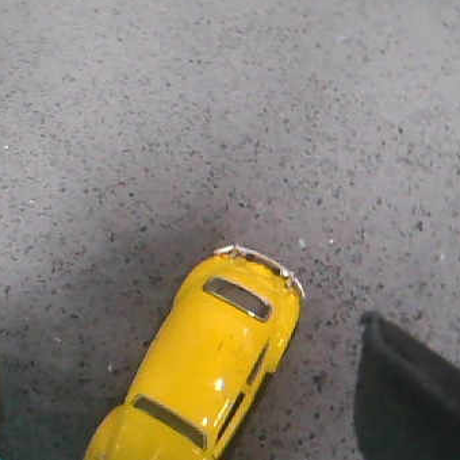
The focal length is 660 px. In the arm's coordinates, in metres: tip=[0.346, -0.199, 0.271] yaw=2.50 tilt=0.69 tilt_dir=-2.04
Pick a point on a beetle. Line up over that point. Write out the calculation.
Beetle: pixel (198, 391)
Spot straight below the gripper: (206, 420)
Error right in the image ≈ -0.003 m
Error up in the image ≈ 0.009 m
Image right, in the arm's axes = (cos(yaw), sin(yaw)) = (cos(2.50), sin(2.50)) = (-0.801, 0.598)
Image up, in the arm's axes = (-sin(yaw), cos(yaw)) = (-0.598, -0.801)
Move = error right × image right + error up × image up = -0.003 × (-0.801, 0.598) + 0.009 × (-0.598, -0.801) = (-0.003, -0.009) m
Goal = tip + move = (0.346, -0.199) + (-0.003, -0.009) = (0.343, -0.208) m
Length of the move = √((-0.003)² + (-0.009)²) = 0.009 m
Lined up to begin with (within 0.02 m)? 0.009 < 0.02, so yes
